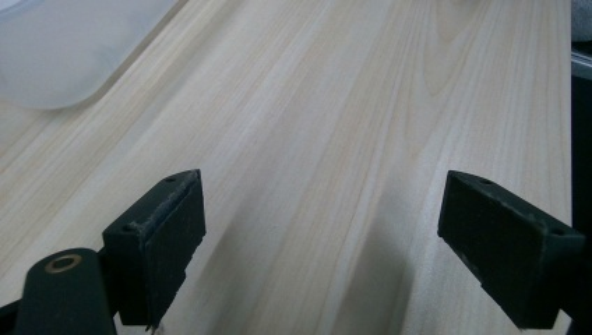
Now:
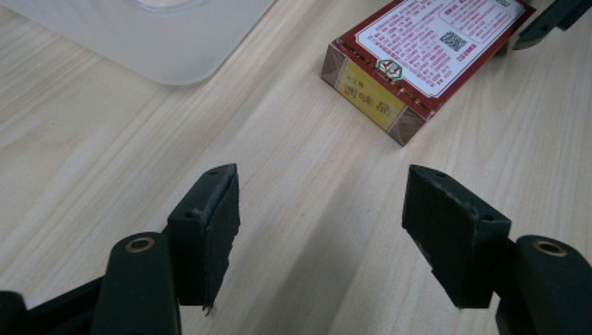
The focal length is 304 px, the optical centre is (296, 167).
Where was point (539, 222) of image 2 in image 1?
hidden
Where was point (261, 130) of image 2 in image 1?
[154, 148]
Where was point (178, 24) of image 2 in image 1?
[67, 42]
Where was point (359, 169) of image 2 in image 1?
[266, 180]
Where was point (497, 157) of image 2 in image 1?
[431, 148]
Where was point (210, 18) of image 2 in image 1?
[104, 33]
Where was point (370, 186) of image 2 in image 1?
[278, 198]
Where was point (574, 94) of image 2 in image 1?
[518, 68]
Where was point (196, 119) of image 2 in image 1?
[79, 144]
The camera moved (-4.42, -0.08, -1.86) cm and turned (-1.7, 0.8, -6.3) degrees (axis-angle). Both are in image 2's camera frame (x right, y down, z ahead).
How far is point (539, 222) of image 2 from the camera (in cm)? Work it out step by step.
Match in image 1: hidden, so can't triangulate
Depth by eye: about 14.2 cm
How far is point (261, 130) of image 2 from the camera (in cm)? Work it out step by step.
Match in image 1: (154, 148)
Lens distortion: small
With the camera's turn undone = (154, 148) rotated by (1.7, -0.8, 6.3) degrees = (152, 123)
Disparity in x = 152 - 261 = -109 px
Pixels from centre = 152 - 296 = -144 px
Depth = (focal length * move right - pixels from centre * move ahead) / disparity = (304 * (-4.42) - (-144) * (-1.86)) / (-109) = (-1343.68 - 267.84) / (-109) = -1611.52 / (-109) = 14.8 cm
